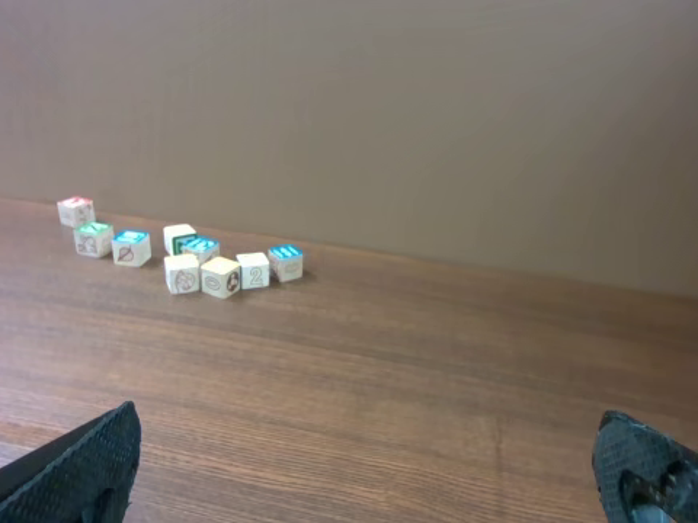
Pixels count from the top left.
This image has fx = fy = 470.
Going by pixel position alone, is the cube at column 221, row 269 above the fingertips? Yes.
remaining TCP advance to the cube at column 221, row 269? 36.5 centimetres.
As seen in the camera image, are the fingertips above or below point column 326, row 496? Above.
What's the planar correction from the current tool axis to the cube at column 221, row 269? 15.3 centimetres to the left and 13.9 centimetres down.
